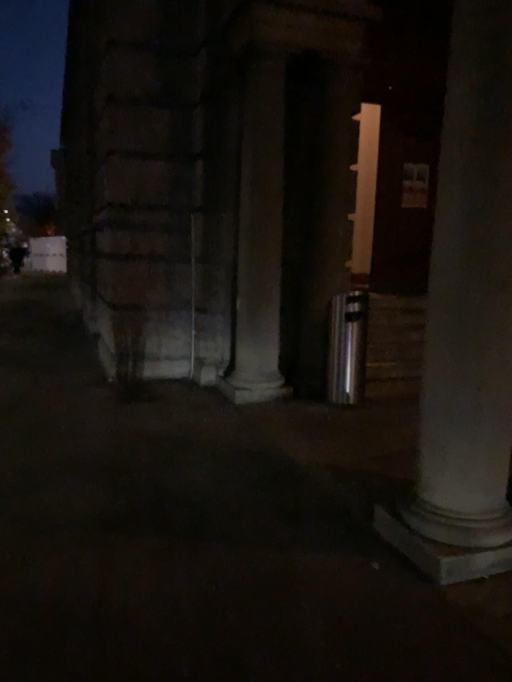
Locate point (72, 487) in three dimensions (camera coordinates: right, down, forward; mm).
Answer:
(-1068, 900, 3340)

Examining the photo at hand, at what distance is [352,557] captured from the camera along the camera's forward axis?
2.65m

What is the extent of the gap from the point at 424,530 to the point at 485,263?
123 centimetres

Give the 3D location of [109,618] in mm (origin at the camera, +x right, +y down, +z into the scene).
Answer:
(-557, 1089, 2188)

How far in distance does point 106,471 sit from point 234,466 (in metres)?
0.81

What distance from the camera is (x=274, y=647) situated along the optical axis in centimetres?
205

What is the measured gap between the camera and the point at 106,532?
283 cm

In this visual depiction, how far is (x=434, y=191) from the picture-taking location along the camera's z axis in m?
2.57

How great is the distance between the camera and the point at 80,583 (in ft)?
7.89

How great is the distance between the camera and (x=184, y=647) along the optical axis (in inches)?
80.4

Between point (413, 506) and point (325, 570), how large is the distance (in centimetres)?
54

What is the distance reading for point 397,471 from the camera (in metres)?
3.69

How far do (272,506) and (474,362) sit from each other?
137cm

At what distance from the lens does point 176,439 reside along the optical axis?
4.22 meters

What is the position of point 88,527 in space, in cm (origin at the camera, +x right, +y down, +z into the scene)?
(-84, 98, 288)

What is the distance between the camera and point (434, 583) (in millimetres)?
2445

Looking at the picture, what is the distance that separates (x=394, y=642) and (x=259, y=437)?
2309 mm
